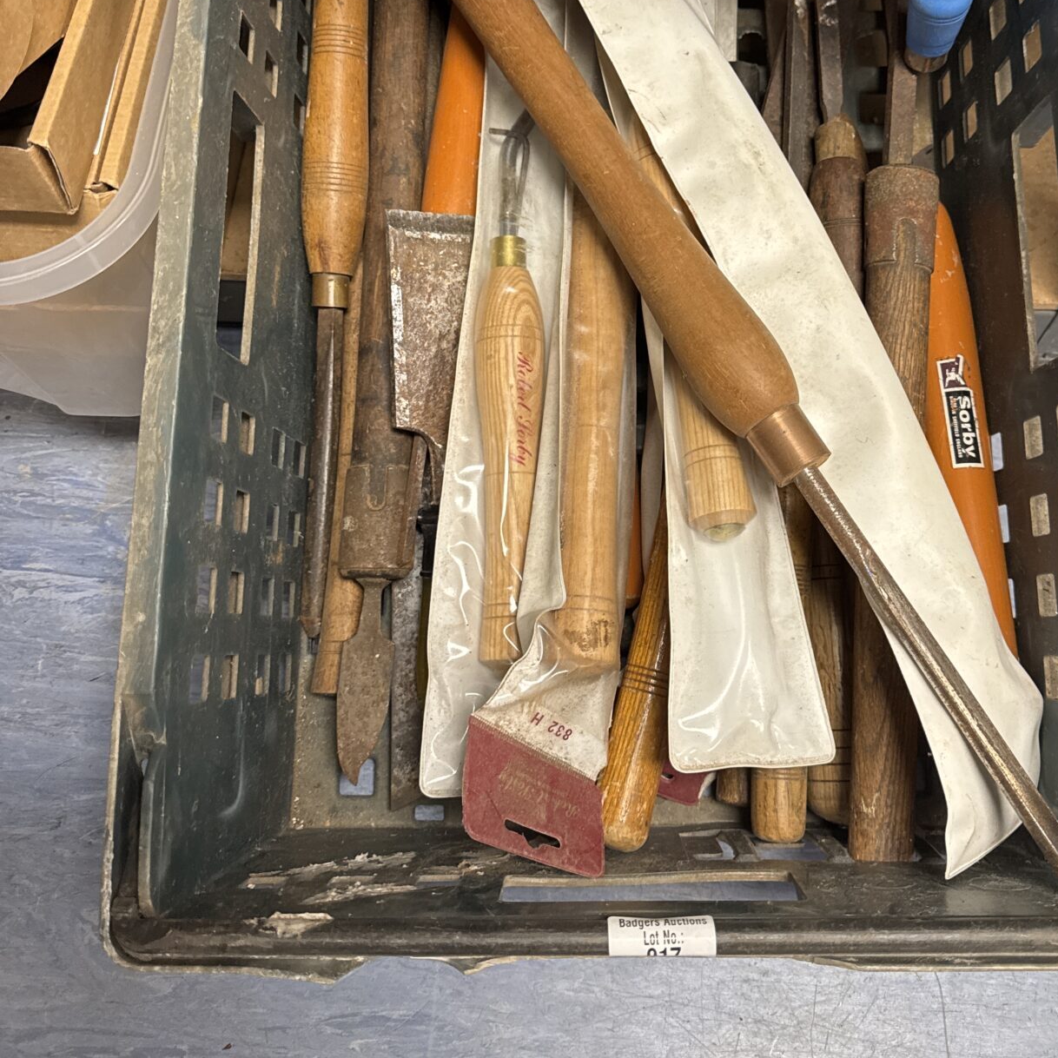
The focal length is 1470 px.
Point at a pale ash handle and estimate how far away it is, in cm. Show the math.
Position in the image: (591, 446)
Endpoints: (583, 201), (587, 664)
Apparent span = sqrt((587 - 583)**2 + (664 - 201)**2) = 463 px
Actual span ~ 21.1 cm
Distance from the camera = focal length * actual span / apparent span = 1470 * 21.1 / 463 = 67.0 cm
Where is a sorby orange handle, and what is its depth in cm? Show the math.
Position in the image: (963, 418)
Endpoints: (938, 205), (1014, 651)
Apparent span = sqrt((1014 - 938)**2 + (651 - 205)**2) = 452 px
Actual span ~ 22.3 cm
Distance from the camera = focal length * actual span / apparent span = 1470 * 22.3 / 452 = 72.5 cm
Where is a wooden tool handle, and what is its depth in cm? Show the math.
Position in the image: (877, 661)
Endpoints: (877, 856), (905, 166)
Apparent span = sqrt((905 - 877)**2 + (856 - 166)**2) = 691 px
Actual span ~ 33.1 cm
Distance from the camera = focal length * actual span / apparent span = 1470 * 33.1 / 691 = 70.4 cm
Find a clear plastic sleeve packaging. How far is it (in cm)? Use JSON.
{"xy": [801, 323], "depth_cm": 67.7}
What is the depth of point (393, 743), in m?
0.730
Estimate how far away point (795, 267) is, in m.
0.686
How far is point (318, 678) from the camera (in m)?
0.736
